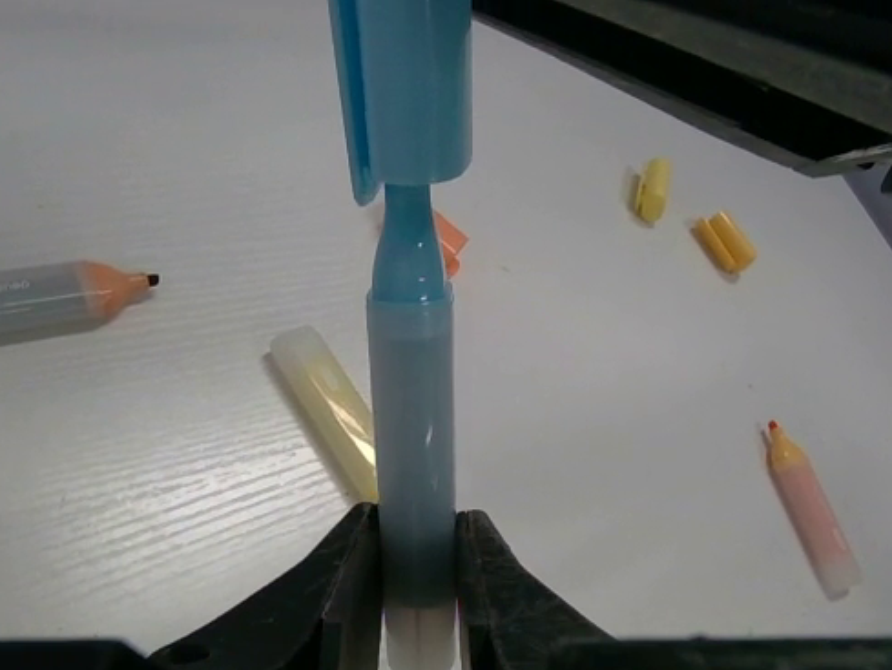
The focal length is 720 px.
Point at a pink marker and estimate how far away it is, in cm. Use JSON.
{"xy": [818, 528], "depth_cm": 40.3}
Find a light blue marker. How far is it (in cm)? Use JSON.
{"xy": [400, 44], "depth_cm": 9.1}
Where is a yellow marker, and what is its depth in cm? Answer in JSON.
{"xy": [655, 181], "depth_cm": 46.2}
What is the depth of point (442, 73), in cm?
9.5
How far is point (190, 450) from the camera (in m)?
0.27
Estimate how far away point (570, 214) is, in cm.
43.6
